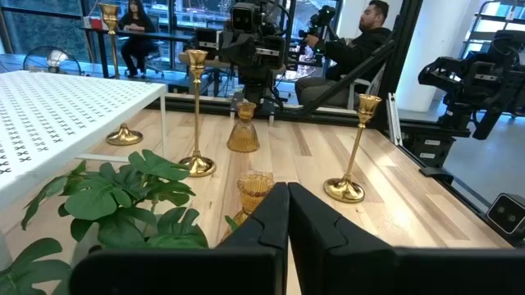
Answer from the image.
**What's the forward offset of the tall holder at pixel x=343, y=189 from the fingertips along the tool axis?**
290 millimetres.

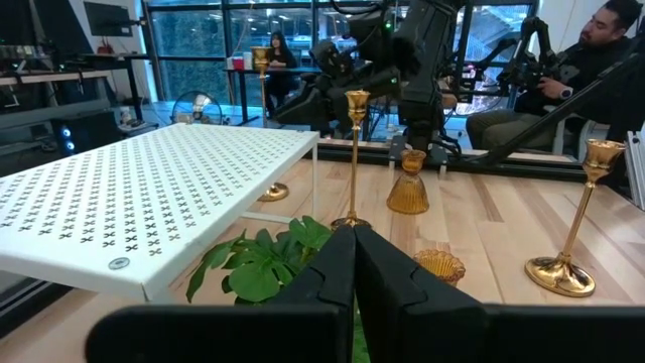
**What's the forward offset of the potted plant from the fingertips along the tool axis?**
73 millimetres.

